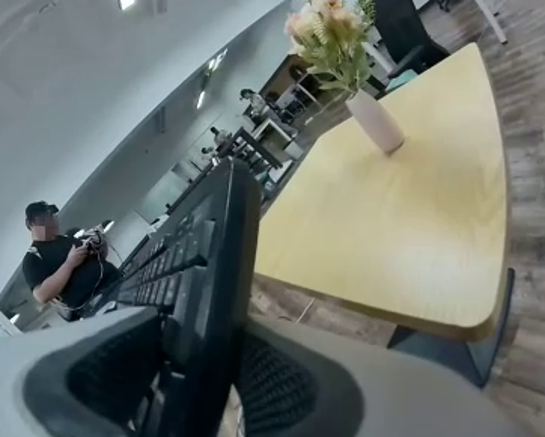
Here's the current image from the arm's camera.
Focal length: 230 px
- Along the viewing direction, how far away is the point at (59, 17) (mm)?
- 1334 mm
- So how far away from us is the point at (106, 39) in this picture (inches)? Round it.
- 88 in
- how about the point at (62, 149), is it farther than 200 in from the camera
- Nope
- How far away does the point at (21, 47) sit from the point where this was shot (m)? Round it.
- 1.16 m
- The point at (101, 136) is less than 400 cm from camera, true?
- Yep
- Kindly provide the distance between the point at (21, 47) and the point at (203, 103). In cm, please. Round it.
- 388 cm
